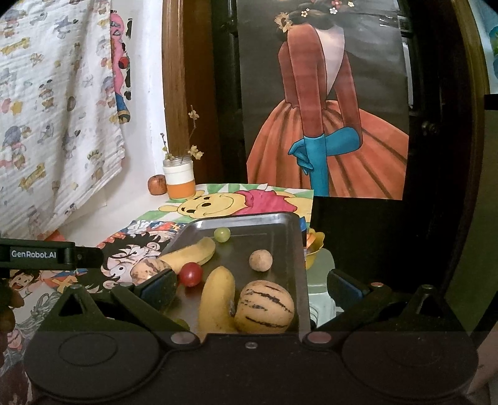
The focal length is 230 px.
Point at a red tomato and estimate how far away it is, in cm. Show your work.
Position in the image: (190, 274)
Endpoints: (190, 262), (191, 287)
Size in the image = √((191 - 190)² + (287 - 262)²) = 25 px
True size ≈ 3.0 cm
Depth = focal length · true size / size in the image = 230 · 3.0 / 25 = 27.6 cm
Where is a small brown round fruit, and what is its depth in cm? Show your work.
Position in the image: (260, 261)
Endpoints: (248, 260), (272, 260)
Size in the image = 272 - 248 = 24 px
True size ≈ 2.9 cm
Depth = focal length · true size / size in the image = 230 · 2.9 / 24 = 27.8 cm
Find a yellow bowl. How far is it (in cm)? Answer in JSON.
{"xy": [314, 245], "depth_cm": 68.1}
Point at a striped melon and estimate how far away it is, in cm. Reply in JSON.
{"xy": [265, 306], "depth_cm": 16.8}
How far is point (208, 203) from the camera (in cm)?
56.2
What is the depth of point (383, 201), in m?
0.763
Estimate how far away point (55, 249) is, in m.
0.114
